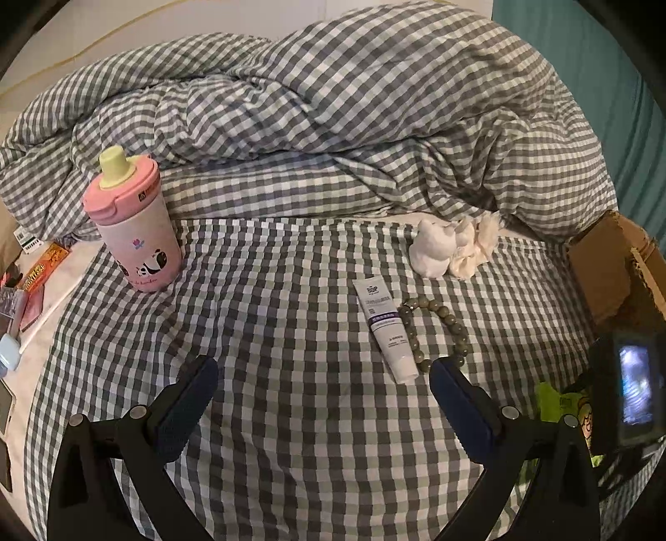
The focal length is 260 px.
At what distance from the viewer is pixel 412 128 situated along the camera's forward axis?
0.246m

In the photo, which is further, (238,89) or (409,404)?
(238,89)

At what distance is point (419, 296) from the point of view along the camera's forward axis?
0.255 m

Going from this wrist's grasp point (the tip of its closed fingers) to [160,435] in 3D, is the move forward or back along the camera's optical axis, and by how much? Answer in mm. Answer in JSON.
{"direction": "back", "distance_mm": 74}

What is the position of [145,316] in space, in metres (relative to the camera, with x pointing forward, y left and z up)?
(0.221, 0.186, -0.032)

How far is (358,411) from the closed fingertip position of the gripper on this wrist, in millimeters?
84

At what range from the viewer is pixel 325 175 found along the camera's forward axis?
0.963 feet

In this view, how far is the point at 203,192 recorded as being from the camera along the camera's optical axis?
27.4cm

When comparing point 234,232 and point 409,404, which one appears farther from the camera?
point 234,232

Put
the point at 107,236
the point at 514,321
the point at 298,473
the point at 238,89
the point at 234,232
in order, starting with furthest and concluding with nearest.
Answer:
the point at 234,232
the point at 514,321
the point at 238,89
the point at 107,236
the point at 298,473

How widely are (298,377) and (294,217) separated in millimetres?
198

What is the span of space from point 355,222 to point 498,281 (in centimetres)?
20.0

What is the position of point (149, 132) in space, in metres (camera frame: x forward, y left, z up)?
(0.220, 0.214, 0.188)

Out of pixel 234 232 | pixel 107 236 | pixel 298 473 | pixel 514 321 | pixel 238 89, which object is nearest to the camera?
pixel 298 473

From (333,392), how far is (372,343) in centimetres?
5.7

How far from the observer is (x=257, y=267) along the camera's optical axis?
10.62 inches

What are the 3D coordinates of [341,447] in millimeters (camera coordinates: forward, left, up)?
(161, -13, -119)

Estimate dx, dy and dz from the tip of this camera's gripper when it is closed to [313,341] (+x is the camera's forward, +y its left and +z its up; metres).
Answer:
(0.089, 0.009, -0.014)

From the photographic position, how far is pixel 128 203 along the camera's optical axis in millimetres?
163

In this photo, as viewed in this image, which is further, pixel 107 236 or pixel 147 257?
pixel 147 257

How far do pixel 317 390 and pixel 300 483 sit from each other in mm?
76

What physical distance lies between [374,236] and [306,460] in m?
0.244

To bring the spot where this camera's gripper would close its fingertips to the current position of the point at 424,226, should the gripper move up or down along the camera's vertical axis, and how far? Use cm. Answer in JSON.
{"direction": "up", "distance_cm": 9.3}

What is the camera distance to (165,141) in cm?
22.8

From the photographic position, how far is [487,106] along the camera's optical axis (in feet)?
0.684

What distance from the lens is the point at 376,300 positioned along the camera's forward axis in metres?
0.245

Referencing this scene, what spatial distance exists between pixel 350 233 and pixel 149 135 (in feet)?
0.939
